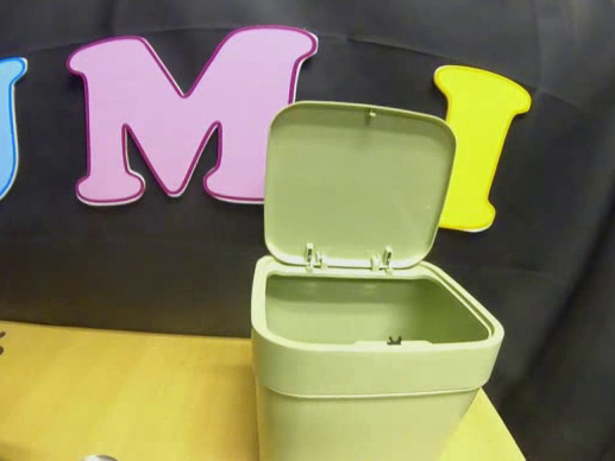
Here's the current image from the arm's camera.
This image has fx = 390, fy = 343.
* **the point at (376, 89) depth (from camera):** 50.2 cm
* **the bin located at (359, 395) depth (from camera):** 24.3 cm
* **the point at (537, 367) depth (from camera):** 67.6 cm
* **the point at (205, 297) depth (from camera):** 65.4 cm
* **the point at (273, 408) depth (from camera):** 25.1 cm
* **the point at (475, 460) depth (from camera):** 40.5 cm
